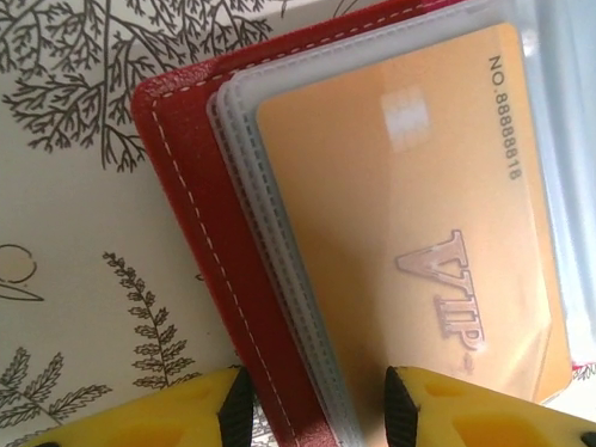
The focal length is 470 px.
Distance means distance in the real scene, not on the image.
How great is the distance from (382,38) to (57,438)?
0.082 m

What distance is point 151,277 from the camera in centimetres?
9.0

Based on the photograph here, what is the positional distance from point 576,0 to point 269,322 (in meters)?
0.092

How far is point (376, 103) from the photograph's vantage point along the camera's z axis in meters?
0.083

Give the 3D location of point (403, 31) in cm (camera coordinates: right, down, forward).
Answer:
(1.9, -3.5, 8.4)

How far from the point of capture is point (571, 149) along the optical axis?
0.101m

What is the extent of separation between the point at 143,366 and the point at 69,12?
0.216ft

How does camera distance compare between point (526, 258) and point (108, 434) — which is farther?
point (526, 258)

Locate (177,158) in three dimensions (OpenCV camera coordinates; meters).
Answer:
(-0.021, -0.011, 0.082)

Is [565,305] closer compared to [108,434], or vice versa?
[108,434]

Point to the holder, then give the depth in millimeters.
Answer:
(201, 203), 84 millimeters

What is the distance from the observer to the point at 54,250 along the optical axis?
8.4 cm

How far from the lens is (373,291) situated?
0.296ft

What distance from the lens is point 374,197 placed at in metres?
0.086

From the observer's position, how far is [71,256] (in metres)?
0.085

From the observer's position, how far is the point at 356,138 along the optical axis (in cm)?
8.3

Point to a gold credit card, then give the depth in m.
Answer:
[403,228], 0.089 m

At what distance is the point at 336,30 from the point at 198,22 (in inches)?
0.97
